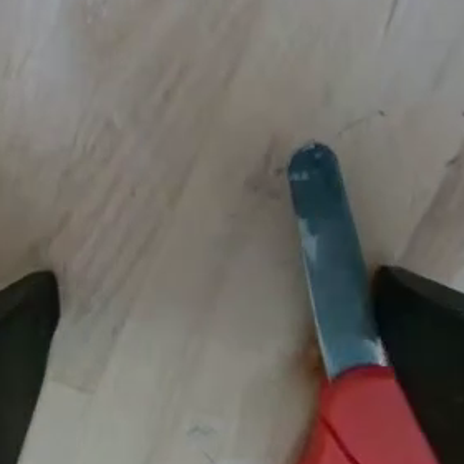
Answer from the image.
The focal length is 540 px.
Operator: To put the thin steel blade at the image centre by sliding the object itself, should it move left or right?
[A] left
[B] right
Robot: [A]
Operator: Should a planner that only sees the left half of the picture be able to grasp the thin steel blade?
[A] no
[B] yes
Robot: [A]
